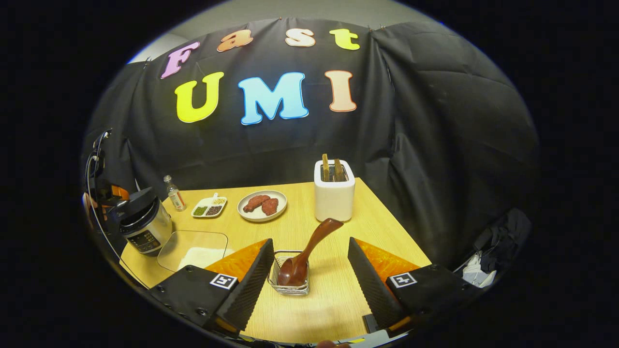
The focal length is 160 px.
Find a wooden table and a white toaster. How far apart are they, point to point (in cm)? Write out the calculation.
Wooden table: pixel (376, 226), depth: about 44.6 cm
White toaster: pixel (334, 196), depth: about 45.1 cm
Offset in the image plane: about 18.4 cm
Depth offset = 45.1 - 44.6 = 0.5 cm
Total distance = sqrt(offset in the image plane^2 + depth offset^2) = sqrt(18.4^2 + 0.5^2) = 18.4 cm
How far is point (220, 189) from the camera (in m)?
0.777
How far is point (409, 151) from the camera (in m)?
0.780
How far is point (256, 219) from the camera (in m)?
0.503
